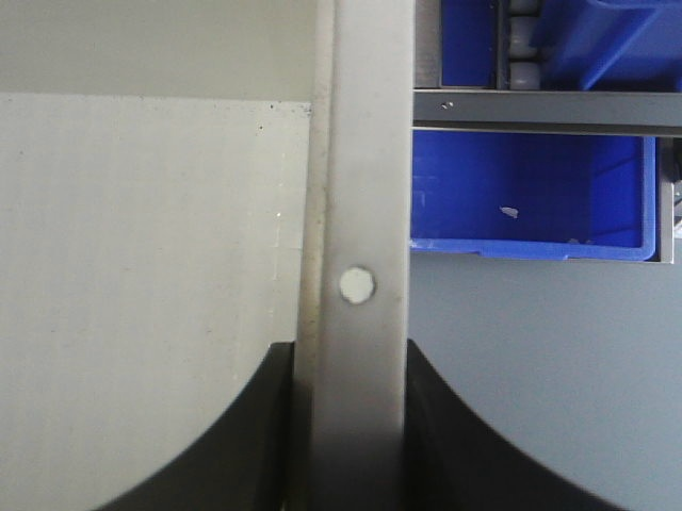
Question: What distance is the point at (341, 493) from the camera at in m?
Answer: Around 0.085 meters.

Question: Find the depth of the point at (426, 219). Give it in m.
Answer: I'd estimate 1.059 meters.

Question: If I'm looking through this camera, how far away is the point at (521, 293) in m?
Answer: Roughly 1.019 meters.

